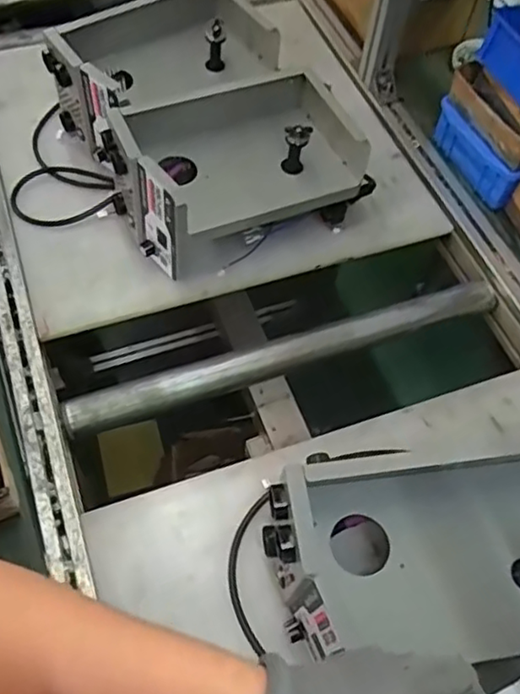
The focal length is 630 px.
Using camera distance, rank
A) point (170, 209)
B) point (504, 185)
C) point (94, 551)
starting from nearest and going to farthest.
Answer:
point (94, 551), point (170, 209), point (504, 185)

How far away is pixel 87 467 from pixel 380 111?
38.73 inches

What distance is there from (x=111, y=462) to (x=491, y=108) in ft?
3.48

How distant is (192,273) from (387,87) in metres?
0.49

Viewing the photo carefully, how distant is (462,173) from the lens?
3.102ft

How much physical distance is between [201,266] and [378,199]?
0.31 meters

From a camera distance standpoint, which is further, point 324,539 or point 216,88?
point 216,88

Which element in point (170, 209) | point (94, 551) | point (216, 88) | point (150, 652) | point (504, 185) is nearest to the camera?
point (150, 652)

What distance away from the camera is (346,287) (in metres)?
1.51

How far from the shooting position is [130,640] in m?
0.34

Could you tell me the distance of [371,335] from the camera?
82.4cm

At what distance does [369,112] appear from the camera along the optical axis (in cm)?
101.7

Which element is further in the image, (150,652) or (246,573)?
(246,573)

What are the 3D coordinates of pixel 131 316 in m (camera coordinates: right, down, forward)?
(-0.163, -0.039, 0.787)

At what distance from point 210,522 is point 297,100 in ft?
1.83

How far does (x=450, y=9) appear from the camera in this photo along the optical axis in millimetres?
1043

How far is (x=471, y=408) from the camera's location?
2.468 ft

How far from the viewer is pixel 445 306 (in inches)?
33.33

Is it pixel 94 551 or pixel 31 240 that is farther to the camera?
pixel 31 240

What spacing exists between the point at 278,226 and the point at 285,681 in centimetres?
60.4

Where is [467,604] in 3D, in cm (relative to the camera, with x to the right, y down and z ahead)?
(18.3, 22.8, 56.3)

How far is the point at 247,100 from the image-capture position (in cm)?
81.7

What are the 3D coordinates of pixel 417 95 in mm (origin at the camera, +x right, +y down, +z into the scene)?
(263, -420, 1060)
